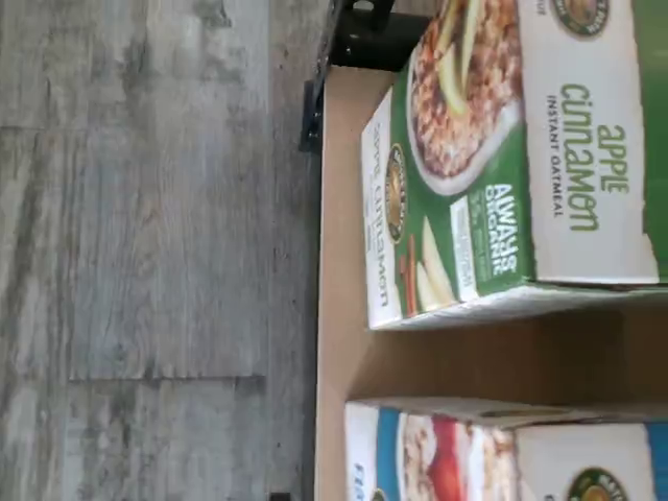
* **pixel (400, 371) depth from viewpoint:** 38 cm
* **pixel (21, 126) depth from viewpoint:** 46 cm
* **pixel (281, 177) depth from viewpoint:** 48 cm
